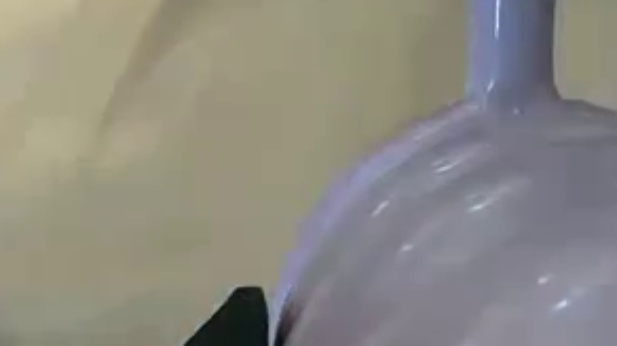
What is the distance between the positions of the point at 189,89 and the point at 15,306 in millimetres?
126

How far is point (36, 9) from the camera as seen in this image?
1.174 ft

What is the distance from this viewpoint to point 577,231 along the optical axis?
0.067 metres

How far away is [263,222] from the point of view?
285 mm

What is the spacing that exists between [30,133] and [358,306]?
27.5cm

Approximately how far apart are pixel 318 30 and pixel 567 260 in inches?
11.18

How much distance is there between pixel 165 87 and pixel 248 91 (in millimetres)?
40

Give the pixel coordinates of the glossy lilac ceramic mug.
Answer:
(546, 338)

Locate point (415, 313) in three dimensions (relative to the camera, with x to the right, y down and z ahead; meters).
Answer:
(0.011, 0.014, 0.070)

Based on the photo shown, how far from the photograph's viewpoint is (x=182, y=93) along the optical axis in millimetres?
323

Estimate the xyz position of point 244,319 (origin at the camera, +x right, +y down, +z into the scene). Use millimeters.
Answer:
(-9, 20, 91)

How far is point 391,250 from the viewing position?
8.3cm

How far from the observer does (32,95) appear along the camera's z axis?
12.90 inches

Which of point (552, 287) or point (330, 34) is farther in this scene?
point (330, 34)

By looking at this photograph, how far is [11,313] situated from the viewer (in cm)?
26.8

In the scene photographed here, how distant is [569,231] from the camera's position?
0.222 feet

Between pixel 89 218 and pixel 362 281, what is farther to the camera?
pixel 89 218
